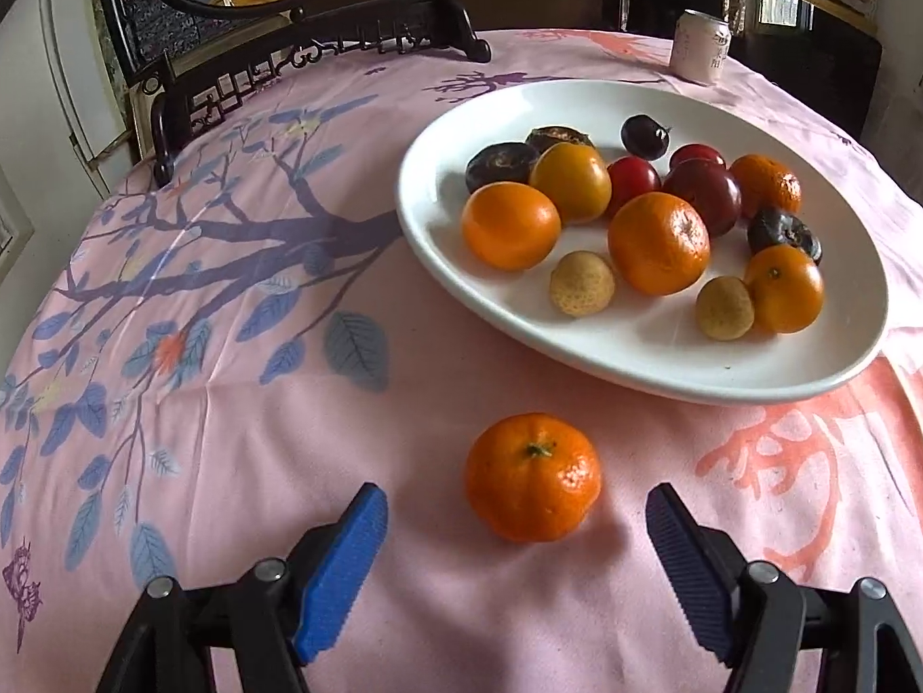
To bring the dark cherry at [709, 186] over to the fruit at [532, 468], does the robot need to move it down or up in the image?
a) down
b) up
=> a
Depth check: is the fruit at [532, 468] closer to or farther from the camera than the dark cherry is? Select closer or farther.
a) farther
b) closer
=> b
Horizontal direction for moving the fruit at [532, 468] to the dark cherry? (left/right)
a) right
b) left
=> a
Toward the dark cherry in the image: is the white plate at [644, 343] moved up or down?
a) down
b) up
=> b
At a 0.68 inches opening, is the fruit at [532, 468] narrow enough for the gripper fingers?
a) Yes
b) No
=> b
